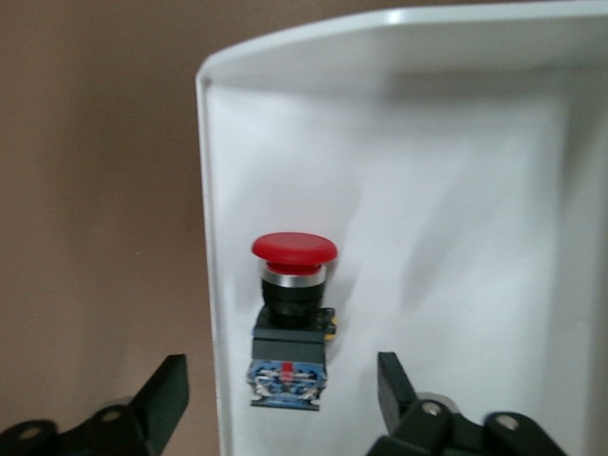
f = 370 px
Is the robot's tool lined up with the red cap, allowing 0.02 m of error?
No

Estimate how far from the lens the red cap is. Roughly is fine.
0.16 m

